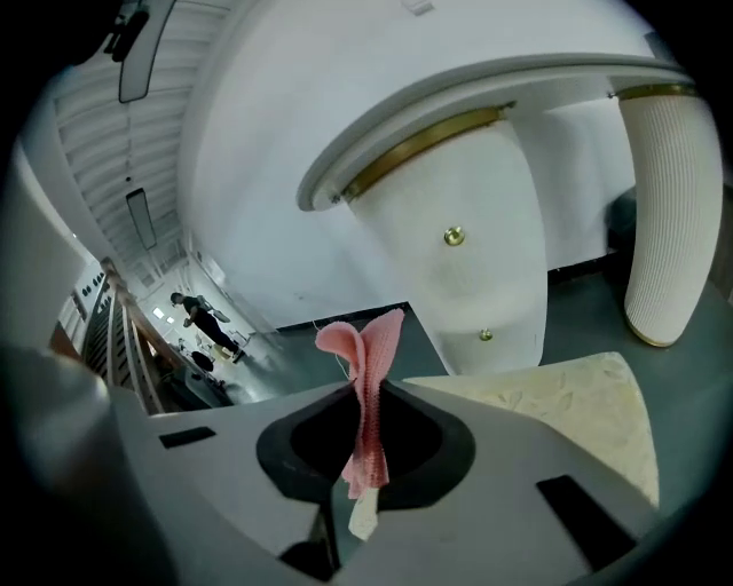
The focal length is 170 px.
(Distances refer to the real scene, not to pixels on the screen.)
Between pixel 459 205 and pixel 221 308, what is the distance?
182.03 inches

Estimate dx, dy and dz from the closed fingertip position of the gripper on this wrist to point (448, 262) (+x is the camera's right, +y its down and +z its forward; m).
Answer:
(0.124, -0.100, 0.135)

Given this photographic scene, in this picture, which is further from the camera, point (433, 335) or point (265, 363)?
point (265, 363)

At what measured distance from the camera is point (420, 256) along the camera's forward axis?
259mm

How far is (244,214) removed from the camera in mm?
1144

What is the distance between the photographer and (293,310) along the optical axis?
5.718 ft

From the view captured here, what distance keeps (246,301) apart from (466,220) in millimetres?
2833

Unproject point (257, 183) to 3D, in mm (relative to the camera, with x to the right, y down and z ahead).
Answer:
(-751, -738, 917)

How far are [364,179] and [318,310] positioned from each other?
4.703 ft

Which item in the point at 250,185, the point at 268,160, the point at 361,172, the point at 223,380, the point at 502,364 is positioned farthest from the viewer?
the point at 223,380

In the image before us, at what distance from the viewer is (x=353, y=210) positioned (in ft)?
0.936

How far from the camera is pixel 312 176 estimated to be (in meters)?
0.176

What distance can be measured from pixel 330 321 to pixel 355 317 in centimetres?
32.0

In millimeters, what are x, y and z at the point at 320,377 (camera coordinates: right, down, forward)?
(-355, 598, 1146)

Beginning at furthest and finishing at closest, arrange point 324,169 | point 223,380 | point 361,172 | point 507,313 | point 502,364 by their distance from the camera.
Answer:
point 223,380, point 502,364, point 507,313, point 361,172, point 324,169

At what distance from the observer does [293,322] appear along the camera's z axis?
75.96 inches

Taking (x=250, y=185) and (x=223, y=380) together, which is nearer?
(x=250, y=185)

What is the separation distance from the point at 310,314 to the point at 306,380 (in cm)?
64.9

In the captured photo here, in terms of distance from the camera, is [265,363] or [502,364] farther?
[265,363]

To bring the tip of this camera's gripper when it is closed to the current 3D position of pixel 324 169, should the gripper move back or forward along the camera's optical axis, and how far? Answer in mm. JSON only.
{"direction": "forward", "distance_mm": 61}

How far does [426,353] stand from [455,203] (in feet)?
2.633

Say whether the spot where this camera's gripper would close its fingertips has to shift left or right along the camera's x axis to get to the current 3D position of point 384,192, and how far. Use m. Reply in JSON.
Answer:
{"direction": "right", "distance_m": 0.027}

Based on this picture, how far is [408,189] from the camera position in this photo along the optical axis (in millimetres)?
200

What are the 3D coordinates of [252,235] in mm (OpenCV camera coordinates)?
(-994, -501, 1262)

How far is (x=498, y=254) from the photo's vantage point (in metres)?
0.214

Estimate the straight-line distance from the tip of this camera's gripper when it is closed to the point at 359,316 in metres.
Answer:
1.253

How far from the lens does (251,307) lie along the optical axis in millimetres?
2302
